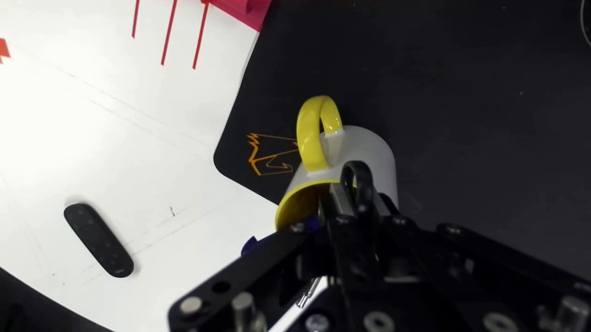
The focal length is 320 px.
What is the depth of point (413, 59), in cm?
23.8
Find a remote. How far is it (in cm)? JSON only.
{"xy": [89, 226], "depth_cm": 40.0}
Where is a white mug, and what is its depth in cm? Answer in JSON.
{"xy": [347, 143], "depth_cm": 23.8}
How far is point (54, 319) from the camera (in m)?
1.920
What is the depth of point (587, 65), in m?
0.216
